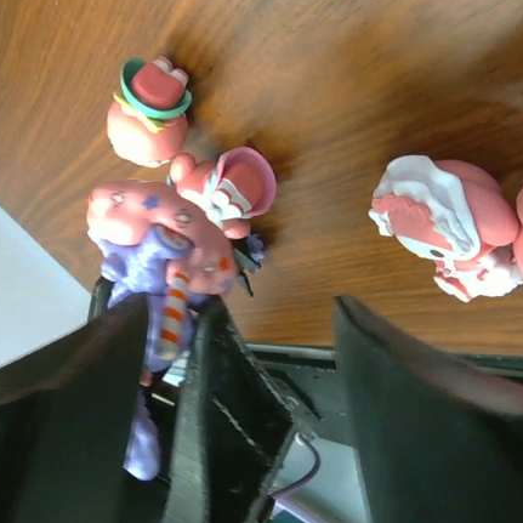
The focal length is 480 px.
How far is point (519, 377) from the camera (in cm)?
26.0
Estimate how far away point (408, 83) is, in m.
0.177
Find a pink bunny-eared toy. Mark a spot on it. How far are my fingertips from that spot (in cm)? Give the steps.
Where the fingertips would meet: pixel (239, 302), depth ~ 14.9 cm
Pink bunny-eared toy: pixel (445, 210), depth ~ 15.9 cm
Forward = object depth - fingertip depth = 15.9 - 14.9 = 1.0 cm
Right of the fingertips ~ 6.9 cm
Down from the fingertips ~ -3.0 cm
Total distance = sqrt(forward**2 + right**2 + down**2) = sqrt(1.0**2 + 6.9**2 + (-3.0)**2) = 7.6 cm
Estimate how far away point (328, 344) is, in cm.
36.9
